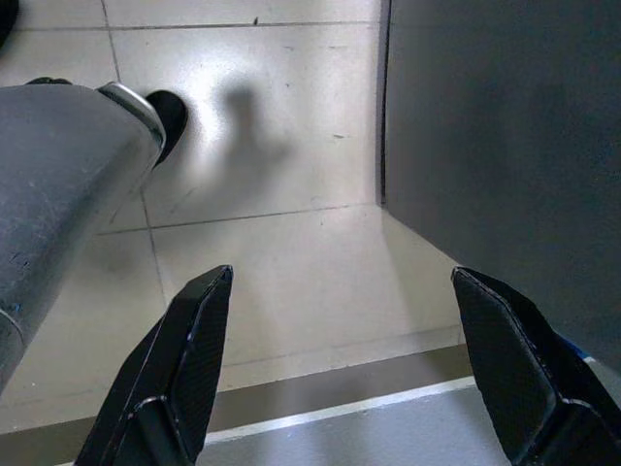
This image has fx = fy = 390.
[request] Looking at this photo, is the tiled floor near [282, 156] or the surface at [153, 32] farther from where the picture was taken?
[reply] The tiled floor near [282, 156]
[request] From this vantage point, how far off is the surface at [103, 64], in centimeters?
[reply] 54.6 centimeters
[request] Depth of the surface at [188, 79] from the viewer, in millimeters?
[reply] 576 millimeters
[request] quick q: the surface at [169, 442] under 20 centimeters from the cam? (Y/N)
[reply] Y
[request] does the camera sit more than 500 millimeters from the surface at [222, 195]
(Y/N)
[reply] Y
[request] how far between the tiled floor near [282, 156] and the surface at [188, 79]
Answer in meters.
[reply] 0.181 meters
